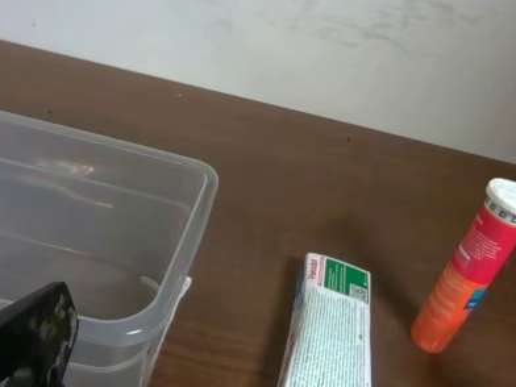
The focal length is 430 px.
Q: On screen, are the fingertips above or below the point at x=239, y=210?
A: Below
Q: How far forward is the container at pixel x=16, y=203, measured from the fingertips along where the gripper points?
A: Approximately 17.6 cm
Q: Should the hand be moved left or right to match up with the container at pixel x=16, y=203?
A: Left
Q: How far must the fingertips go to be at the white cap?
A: Approximately 20.9 cm
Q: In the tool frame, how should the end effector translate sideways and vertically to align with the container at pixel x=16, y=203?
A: Left 18.2 cm, then down 8.4 cm
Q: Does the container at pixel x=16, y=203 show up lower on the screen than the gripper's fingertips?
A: No
